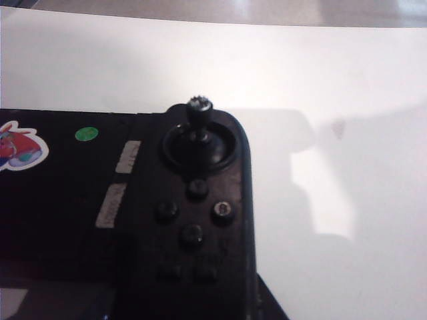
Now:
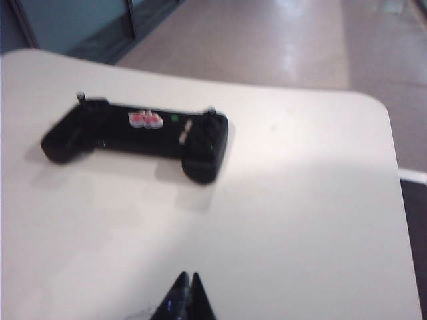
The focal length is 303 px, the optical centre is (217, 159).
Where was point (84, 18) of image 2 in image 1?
out of view
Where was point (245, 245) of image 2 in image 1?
out of view
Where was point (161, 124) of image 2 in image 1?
[42, 162]
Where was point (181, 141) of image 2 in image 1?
[110, 229]
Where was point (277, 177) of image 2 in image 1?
[410, 292]
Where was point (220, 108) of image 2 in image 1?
[200, 81]
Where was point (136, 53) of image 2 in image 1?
out of view
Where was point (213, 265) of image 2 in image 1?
out of view
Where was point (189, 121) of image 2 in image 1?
[130, 142]
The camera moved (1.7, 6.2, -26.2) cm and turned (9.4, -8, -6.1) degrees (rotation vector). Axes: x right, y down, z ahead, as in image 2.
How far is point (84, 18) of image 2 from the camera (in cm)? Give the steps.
Match in image 1: out of view, so can't triangulate
Depth by eye ≈ 176.2 cm
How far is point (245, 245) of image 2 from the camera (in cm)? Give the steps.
Match in image 1: out of view, so can't triangulate
Depth by eye ≈ 30.1 cm
